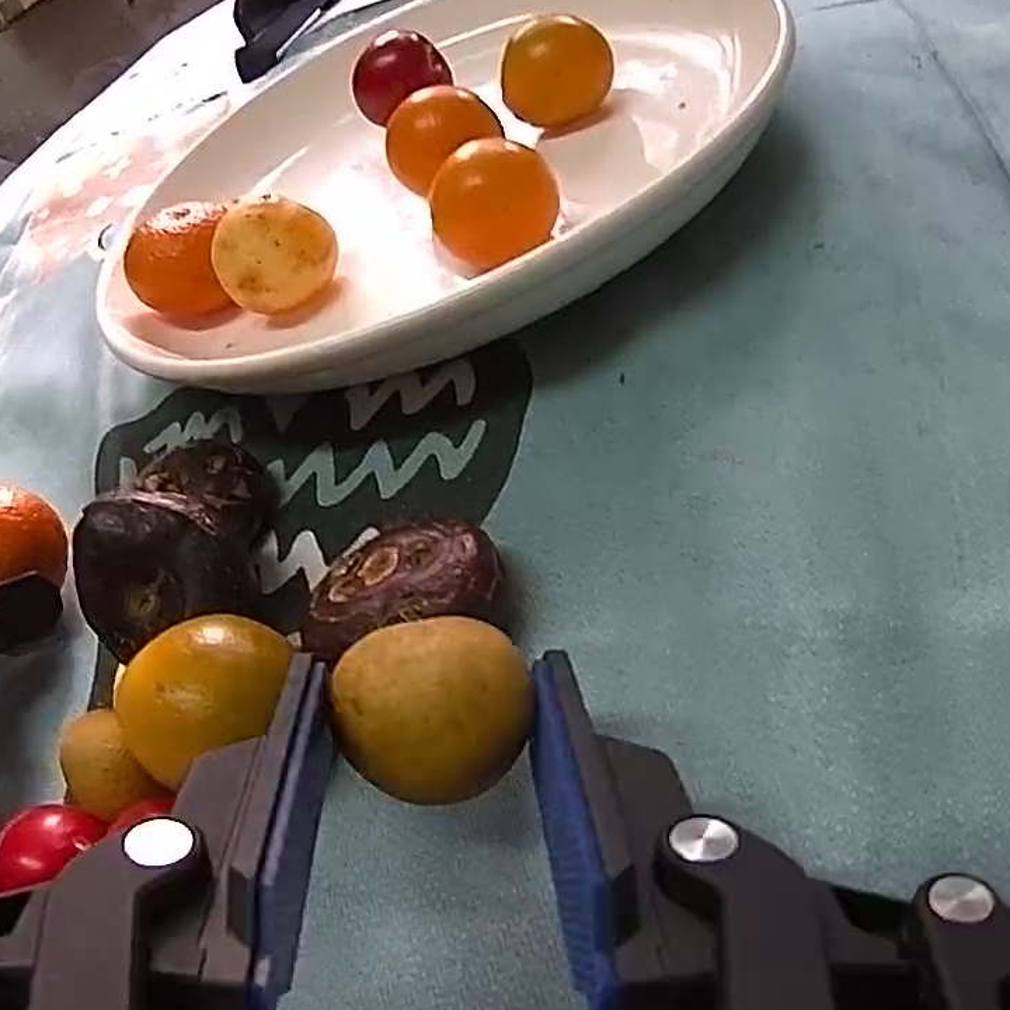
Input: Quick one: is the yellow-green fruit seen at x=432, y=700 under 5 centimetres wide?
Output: yes
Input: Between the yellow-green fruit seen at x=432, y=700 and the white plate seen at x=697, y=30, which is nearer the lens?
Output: the yellow-green fruit
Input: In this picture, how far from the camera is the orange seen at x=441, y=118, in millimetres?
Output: ~253 millimetres
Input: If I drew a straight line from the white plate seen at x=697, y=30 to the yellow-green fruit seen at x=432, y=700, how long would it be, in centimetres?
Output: ~26.7 centimetres
